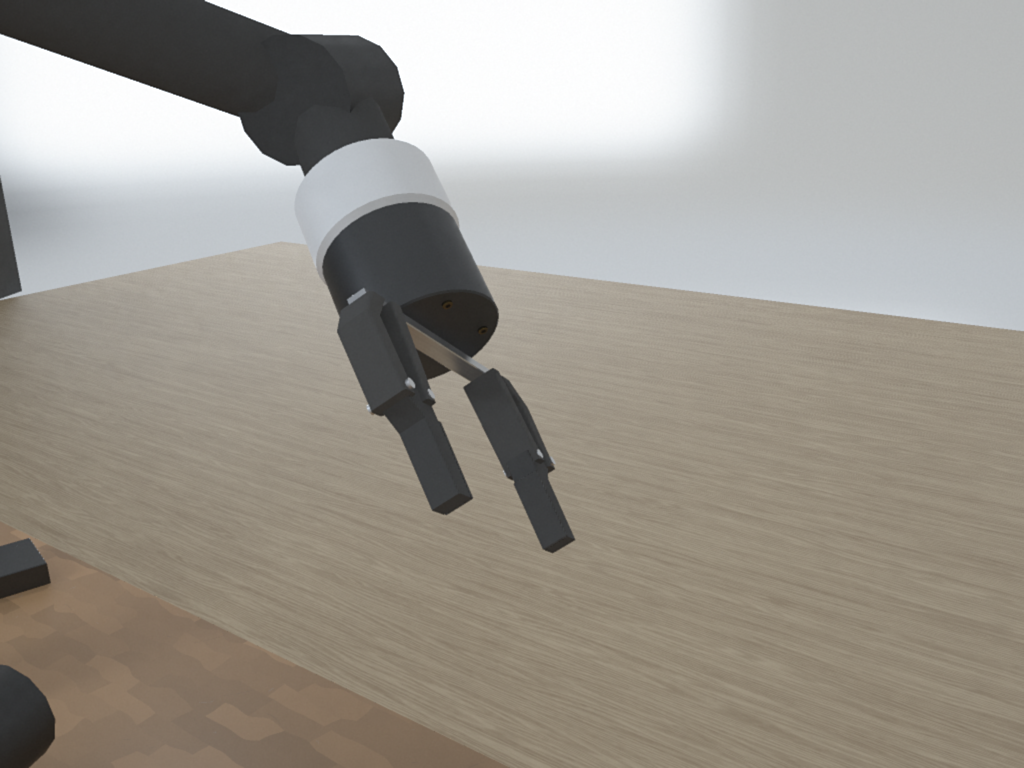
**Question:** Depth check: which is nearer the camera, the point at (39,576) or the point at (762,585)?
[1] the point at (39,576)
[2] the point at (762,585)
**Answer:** [1]

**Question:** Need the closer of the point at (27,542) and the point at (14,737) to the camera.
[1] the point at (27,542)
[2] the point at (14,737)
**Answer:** [2]

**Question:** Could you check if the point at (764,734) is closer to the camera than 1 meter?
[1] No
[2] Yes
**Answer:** [1]

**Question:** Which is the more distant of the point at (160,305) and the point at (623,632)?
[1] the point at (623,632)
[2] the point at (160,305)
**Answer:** [2]

